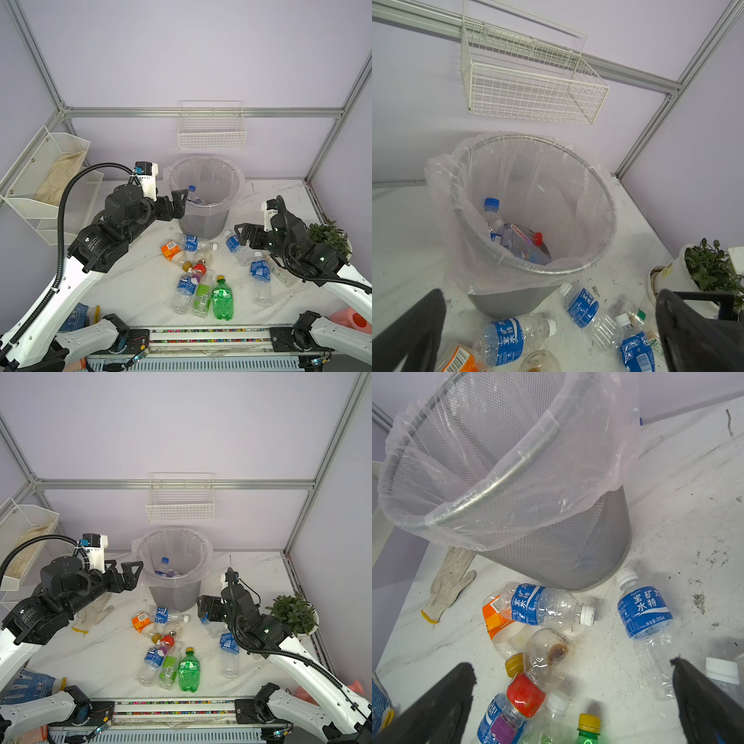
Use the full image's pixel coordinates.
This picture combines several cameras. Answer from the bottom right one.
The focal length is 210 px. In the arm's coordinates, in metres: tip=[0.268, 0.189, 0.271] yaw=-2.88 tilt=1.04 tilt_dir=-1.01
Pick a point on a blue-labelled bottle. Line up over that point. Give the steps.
Blue-labelled bottle: at (646, 617)
Going straight down, the gripper lands at: (649, 672)
Gap right in the image ≈ 0.015 m
Gap up in the image ≈ 0.058 m
Image right, in the arm's axes = (cos(yaw), sin(yaw)) = (cos(-2.88), sin(-2.88)) = (-0.966, -0.259)
Image up, in the arm's axes = (-sin(yaw), cos(yaw)) = (0.259, -0.966)
Move = gap right * image right + gap up * image up = 0.015 * (-0.966, -0.259) + 0.058 * (0.259, -0.966) = (0.001, -0.060) m
Goal = tip + move = (0.268, 0.189) + (0.001, -0.060) = (0.269, 0.129) m
Length of the move = sqrt(0.001^2 + (-0.060)^2) = 0.060 m
Lined up before the move (within 0.02 m)? 0.060 >= 0.02, so no
